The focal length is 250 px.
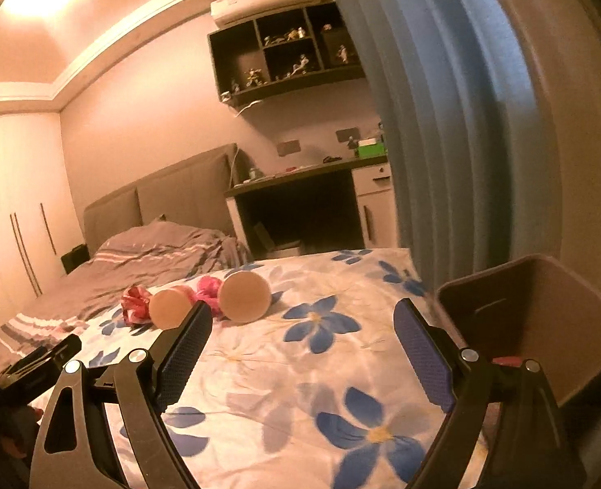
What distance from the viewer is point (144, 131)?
1.762m

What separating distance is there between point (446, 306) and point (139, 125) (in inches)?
97.07

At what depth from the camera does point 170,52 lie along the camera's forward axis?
1.532m

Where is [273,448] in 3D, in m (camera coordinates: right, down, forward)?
(-0.022, 0.166, 0.156)

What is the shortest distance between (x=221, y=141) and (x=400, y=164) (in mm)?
1366

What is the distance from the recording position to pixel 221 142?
1793mm

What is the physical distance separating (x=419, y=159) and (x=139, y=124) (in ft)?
7.320

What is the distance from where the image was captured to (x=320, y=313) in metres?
0.320

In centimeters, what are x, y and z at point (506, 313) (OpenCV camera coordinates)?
(33.3, 11.5, 29.9)

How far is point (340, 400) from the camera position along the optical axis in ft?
0.640

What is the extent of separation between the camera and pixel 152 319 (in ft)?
1.065

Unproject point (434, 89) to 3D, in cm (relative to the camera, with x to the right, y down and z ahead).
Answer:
(38.1, -44.0, 54.8)

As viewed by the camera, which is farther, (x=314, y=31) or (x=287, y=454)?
(x=314, y=31)

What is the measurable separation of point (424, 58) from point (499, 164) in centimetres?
37.2

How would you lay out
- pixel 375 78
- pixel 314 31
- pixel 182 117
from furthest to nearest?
pixel 182 117
pixel 314 31
pixel 375 78

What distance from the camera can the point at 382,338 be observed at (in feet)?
0.867

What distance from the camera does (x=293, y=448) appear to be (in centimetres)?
15.5

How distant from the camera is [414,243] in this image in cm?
109.5

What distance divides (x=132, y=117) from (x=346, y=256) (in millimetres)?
2355

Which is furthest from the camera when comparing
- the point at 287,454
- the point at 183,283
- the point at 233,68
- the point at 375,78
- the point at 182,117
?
the point at 182,117

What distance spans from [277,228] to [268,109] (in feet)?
2.969

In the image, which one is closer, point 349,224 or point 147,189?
point 349,224
